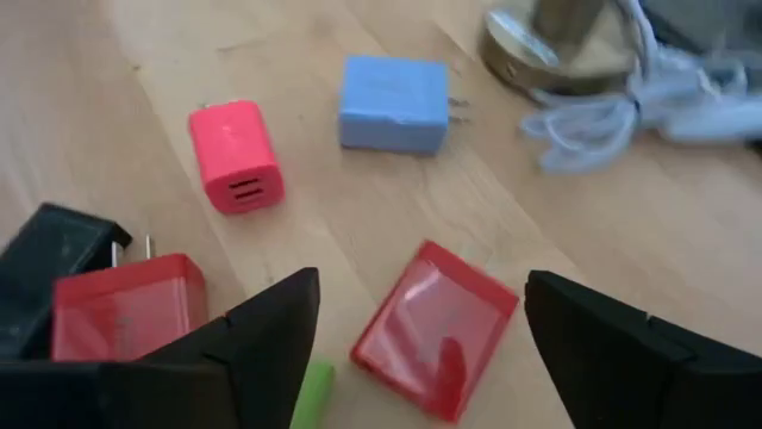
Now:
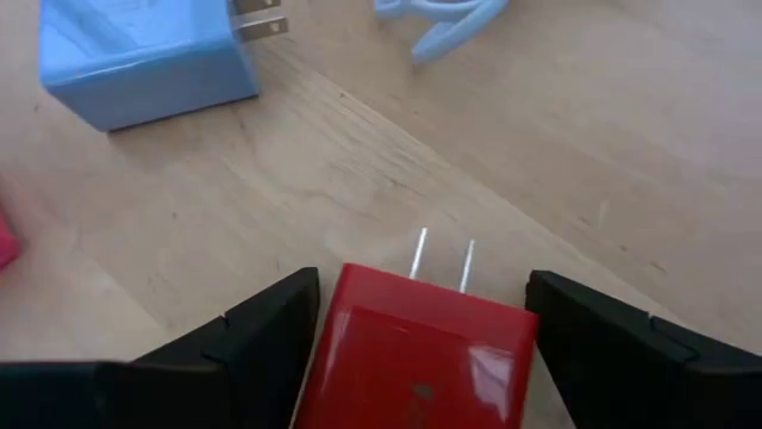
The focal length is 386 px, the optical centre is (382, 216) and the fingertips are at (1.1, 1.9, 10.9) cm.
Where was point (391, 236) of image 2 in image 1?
[500, 265]
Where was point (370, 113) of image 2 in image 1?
[501, 188]
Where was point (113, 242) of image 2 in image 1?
[333, 210]
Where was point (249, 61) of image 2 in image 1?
[446, 137]
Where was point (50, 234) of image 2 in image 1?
[295, 192]
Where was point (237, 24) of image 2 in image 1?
[449, 113]
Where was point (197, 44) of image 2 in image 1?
[433, 121]
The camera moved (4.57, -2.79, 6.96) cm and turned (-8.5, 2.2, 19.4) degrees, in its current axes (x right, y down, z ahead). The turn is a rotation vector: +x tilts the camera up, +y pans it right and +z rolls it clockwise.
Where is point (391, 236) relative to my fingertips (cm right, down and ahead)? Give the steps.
Same point in image 1: (500, 265)
Lens distortion: small
Corrected for the turn = (500, 265) rotated by (8.5, -2.2, -19.4) degrees = (484, 169)
Shift in x = 484 - 391 = 93 px
Pixels from centre = 484 - 382 = 102 px
Depth = (focal length × move right - pixels from centre × move ahead) / shift = (386 × 4.57 - 102 × 6.96) / 93 = (1764.02 - 709.92) / 93 = 1054.1 / 93 = 11.3 cm
Right of the camera = (x - centre x) × depth / focal length = (391 - 382) × 11.3 / 386 = 0.3 cm
Down from the camera = (y - centre y) × depth / focal length = (236 - 216) × 11.3 / 386 = 0.6 cm
From the fingertips = (right, down, depth) - fingertips = (0.3, 0.6, 11.3) - (1.1, 1.9, 10.9) = (-0.8, -1.3, 0.4) cm
Between the fingers? maybe
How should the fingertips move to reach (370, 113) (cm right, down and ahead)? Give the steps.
Same point in image 1: (501, 188)
Lens distortion: small
Corrected for the turn = (501, 188) rotated by (8.5, -2.2, -19.4) degrees = (462, 94)
Shift in x = 462 - 370 = 92 px
Pixels from centre = 462 - 382 = 80 px
Depth = (focal length × move right - pixels from centre × move ahead) / shift = (386 × 4.57 - 80 × 6.96) / 92 = (1764.02 - 556.8) / 92 = 1207.22 / 92 = 13.1 cm
Right of the camera = (x - centre x) × depth / focal length = (370 - 382) × 13.1 / 386 = -0.4 cm
Down from the camera = (y - centre y) × depth / focal length = (113 - 216) × 13.1 / 386 = -3.5 cm
From the fingertips = (right, down, depth) - fingertips = (-0.4, -3.5, 13.1) - (1.1, 1.9, 10.9) = (-1.5, -5.4, 2.2) cm
Between the fingers? no
